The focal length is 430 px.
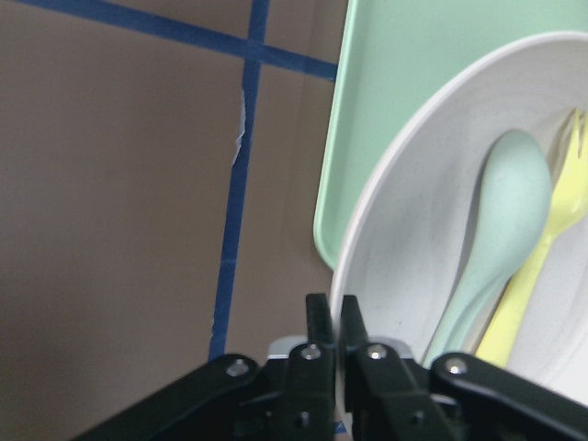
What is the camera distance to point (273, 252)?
10.27 inches

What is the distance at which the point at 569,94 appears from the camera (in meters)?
0.177

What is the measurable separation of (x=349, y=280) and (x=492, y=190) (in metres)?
0.073

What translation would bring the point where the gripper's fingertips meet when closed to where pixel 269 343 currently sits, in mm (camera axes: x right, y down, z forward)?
(-32, 40, 112)

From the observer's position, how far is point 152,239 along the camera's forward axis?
0.747 feet

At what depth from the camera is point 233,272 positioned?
9.92 inches

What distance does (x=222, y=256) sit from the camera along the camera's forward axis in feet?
0.812

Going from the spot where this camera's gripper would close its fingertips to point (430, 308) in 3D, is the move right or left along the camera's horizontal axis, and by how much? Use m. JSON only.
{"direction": "right", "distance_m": 0.045}

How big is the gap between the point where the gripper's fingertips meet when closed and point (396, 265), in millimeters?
37

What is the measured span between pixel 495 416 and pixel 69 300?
7.89 inches

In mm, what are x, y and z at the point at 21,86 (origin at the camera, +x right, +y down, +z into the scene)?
(-125, -59, 191)

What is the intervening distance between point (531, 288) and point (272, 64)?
0.584ft

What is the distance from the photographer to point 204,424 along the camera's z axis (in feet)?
0.317

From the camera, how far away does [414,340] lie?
18.7 cm

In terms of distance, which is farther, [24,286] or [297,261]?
[297,261]

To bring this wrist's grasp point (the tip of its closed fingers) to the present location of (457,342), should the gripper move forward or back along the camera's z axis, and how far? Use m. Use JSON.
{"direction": "forward", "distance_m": 0.035}

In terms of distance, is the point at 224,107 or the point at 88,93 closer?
the point at 88,93

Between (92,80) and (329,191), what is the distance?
0.141 meters

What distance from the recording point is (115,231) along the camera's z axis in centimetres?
21.9

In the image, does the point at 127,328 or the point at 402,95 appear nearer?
the point at 127,328

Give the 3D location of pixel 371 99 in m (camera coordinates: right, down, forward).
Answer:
(0.044, -0.075, 0.272)

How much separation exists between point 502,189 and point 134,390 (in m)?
0.215

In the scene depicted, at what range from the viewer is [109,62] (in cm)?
20.4

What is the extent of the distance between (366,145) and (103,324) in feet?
0.607

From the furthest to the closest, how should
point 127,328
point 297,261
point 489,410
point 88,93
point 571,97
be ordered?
point 297,261 > point 127,328 > point 88,93 > point 571,97 > point 489,410

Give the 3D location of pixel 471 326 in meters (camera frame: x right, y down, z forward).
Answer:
(0.078, 0.050, 0.197)

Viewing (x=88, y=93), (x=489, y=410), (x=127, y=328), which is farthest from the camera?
(x=127, y=328)
